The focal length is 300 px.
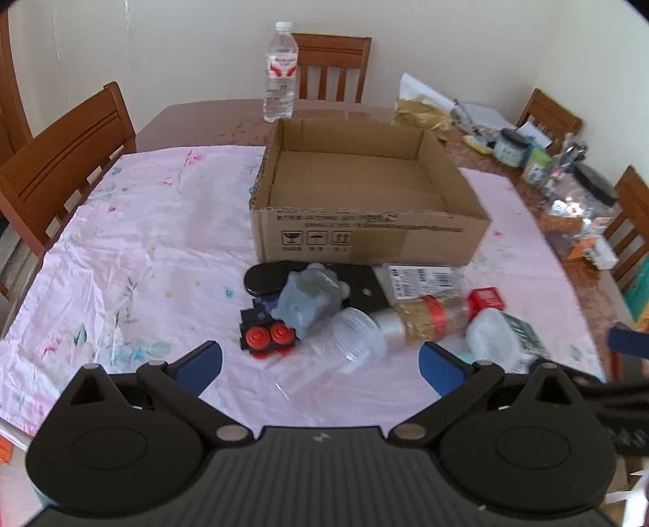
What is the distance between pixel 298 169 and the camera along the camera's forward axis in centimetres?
43.5

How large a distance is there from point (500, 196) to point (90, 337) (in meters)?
0.651

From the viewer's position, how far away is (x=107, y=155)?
511 millimetres

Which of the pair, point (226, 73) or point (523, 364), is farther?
point (226, 73)

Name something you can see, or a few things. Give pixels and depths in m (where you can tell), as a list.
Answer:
- red box [486,300]: 0.283 m
- white-and-green medical container [507,339]: 0.211 m
- clear plastic cup [352,339]
- grey toy [310,297]: 0.228 m
- black-and-red toy block [267,339]: 0.242 m
- capsule bottle [421,322]: 0.247 m

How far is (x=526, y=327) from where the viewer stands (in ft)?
0.766

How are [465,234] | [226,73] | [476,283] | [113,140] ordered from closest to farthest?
[465,234]
[476,283]
[113,140]
[226,73]

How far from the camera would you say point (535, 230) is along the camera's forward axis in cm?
42.2

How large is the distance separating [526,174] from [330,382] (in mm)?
611

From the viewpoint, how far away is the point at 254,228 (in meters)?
0.285

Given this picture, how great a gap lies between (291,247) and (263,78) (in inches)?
48.81

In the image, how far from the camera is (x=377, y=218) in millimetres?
281

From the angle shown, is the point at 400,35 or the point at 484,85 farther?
the point at 484,85

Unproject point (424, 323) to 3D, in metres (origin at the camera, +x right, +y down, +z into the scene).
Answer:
(0.089, 0.044, 0.247)

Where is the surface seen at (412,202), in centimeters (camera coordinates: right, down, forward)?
(12.6, -9.7, 39.7)

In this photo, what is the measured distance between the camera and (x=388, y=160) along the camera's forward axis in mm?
483

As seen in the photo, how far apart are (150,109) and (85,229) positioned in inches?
49.81

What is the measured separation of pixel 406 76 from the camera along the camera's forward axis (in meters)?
0.532
